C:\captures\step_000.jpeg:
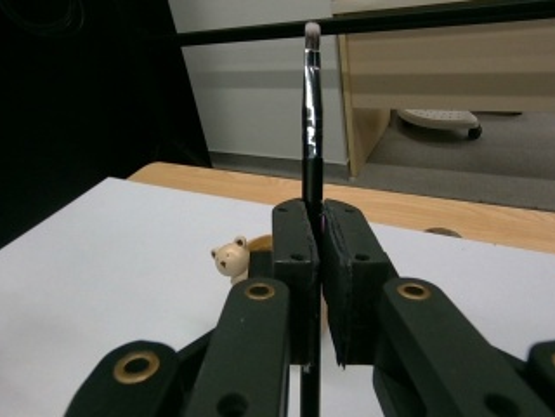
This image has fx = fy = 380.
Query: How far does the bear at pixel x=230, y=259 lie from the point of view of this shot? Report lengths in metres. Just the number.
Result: 0.28
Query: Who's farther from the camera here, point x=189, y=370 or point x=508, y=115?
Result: point x=508, y=115
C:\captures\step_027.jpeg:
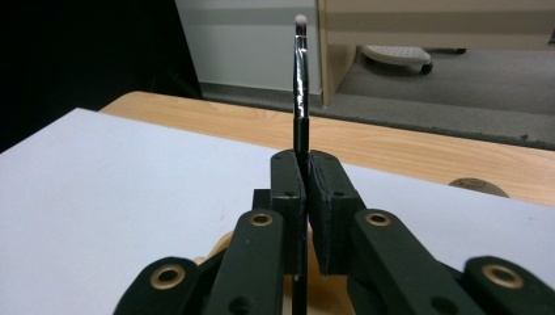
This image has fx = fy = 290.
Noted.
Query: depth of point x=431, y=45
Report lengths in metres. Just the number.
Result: 1.15
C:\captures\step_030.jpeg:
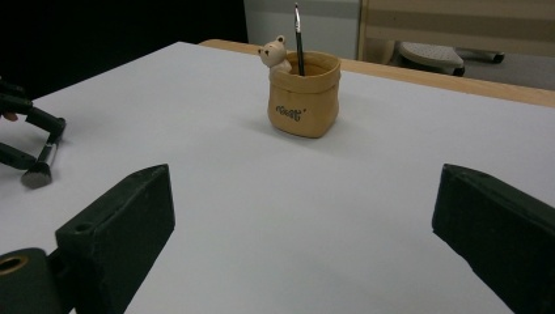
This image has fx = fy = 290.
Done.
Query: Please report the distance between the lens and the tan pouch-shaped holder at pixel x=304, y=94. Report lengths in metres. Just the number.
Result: 0.29
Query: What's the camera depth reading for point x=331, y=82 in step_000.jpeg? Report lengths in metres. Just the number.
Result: 1.48
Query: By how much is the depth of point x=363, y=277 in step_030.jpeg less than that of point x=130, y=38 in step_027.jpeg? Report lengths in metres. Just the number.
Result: 1.11
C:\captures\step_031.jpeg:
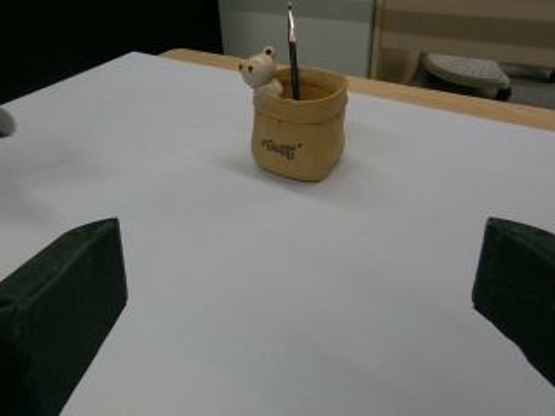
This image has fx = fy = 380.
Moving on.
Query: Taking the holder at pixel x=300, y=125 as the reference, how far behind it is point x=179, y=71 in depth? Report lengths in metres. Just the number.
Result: 0.28
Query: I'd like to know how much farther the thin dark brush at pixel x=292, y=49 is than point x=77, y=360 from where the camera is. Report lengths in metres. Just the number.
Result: 0.26
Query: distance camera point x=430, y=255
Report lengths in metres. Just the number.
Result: 0.26
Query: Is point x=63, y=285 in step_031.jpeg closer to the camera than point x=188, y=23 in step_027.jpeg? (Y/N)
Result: Y
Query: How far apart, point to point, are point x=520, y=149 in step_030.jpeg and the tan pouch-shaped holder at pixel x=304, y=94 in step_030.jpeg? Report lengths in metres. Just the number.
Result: 0.22
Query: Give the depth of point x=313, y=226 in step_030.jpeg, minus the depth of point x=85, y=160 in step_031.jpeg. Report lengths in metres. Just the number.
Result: -0.15
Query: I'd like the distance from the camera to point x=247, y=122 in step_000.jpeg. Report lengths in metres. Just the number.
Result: 1.75
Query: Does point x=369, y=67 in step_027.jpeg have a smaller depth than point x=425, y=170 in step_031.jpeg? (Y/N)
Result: N
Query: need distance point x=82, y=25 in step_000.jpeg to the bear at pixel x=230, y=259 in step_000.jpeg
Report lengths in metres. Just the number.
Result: 1.48
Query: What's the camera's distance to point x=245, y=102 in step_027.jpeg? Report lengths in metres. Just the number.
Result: 1.59
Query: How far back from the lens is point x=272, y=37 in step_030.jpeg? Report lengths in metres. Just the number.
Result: 1.72
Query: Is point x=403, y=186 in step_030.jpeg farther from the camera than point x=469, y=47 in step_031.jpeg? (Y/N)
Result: N
